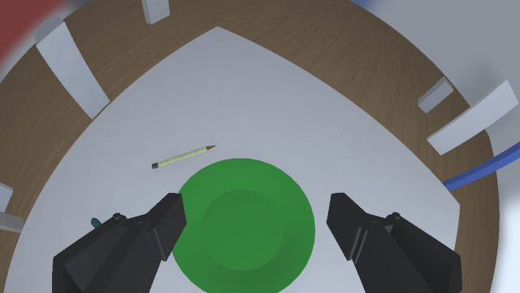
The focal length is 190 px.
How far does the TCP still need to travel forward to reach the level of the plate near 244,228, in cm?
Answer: Still 18.7 cm.
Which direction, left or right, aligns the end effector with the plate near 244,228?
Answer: Left, as far as I can tell.
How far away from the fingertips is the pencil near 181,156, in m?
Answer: Around 0.289 m, I'd say.
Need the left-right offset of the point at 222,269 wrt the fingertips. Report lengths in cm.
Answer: 6.2 cm to the left.
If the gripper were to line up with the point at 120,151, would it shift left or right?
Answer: Left, I think.
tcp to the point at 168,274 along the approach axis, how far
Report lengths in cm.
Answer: That'd be 11.4 cm.
